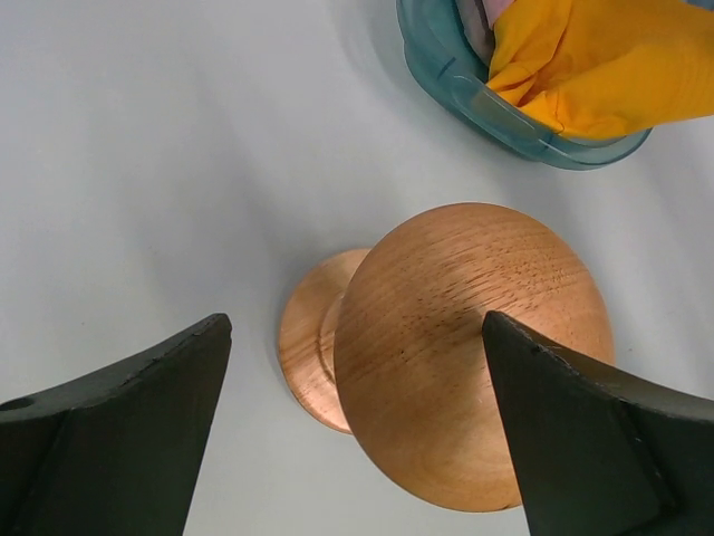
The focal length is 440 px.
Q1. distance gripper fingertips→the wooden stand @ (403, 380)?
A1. 28 mm.

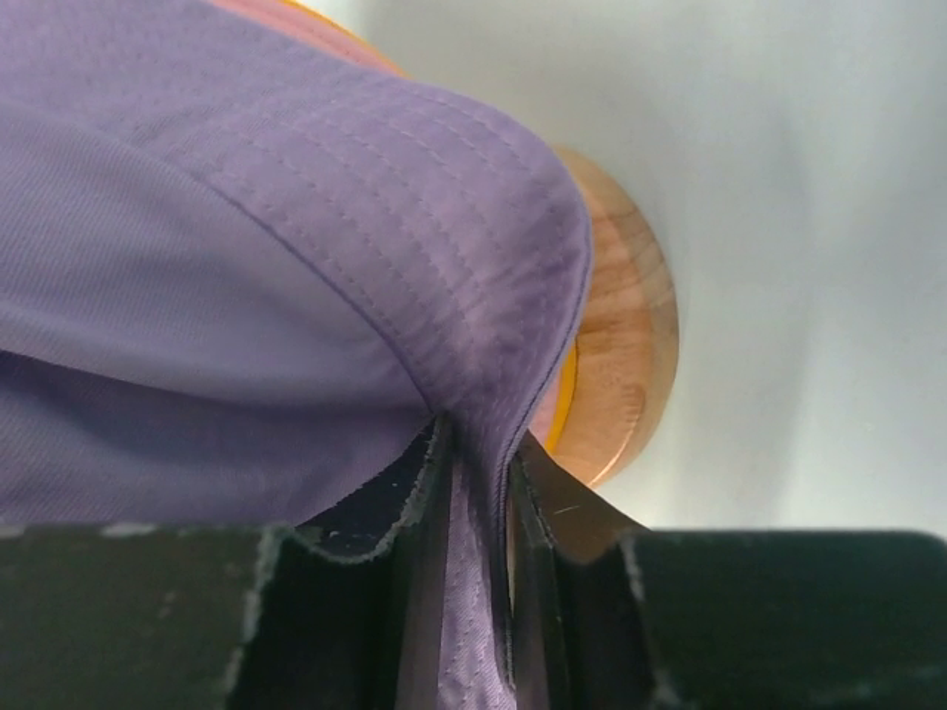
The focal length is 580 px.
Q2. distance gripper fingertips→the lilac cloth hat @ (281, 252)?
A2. 67 mm.

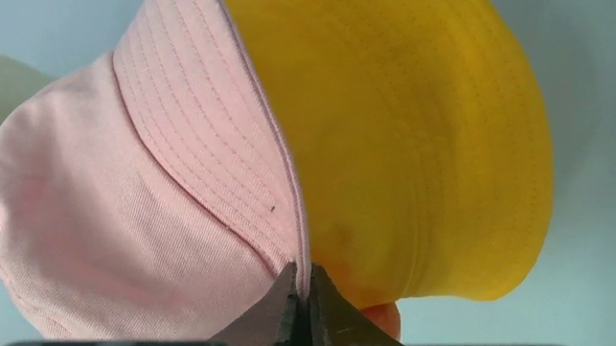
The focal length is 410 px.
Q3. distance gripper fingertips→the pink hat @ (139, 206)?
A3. 70 mm.

